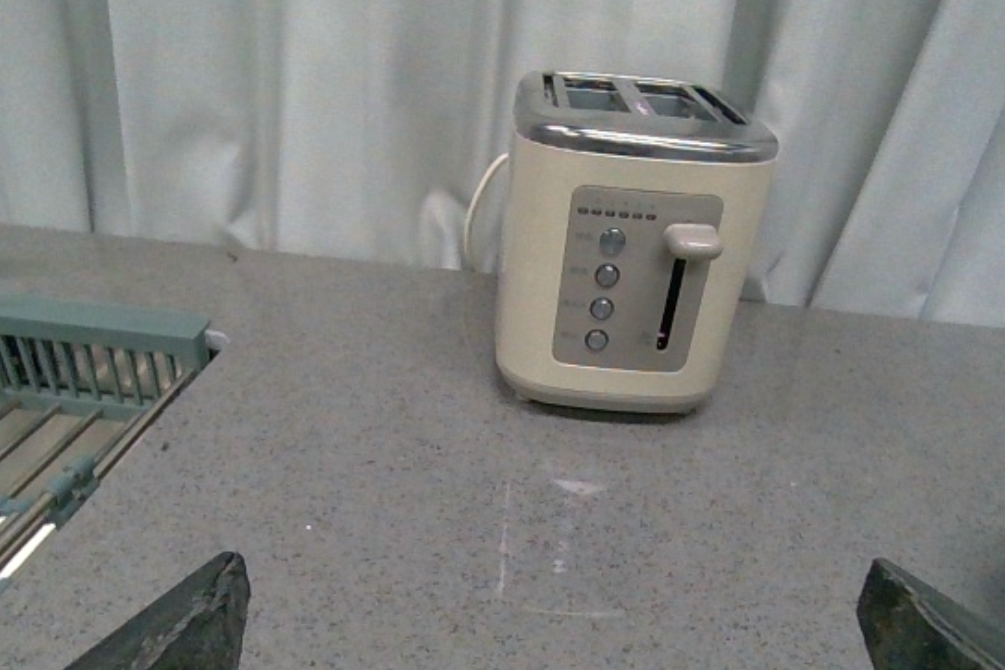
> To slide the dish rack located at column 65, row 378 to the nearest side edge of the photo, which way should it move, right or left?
left
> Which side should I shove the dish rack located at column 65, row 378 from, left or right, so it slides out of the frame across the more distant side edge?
left
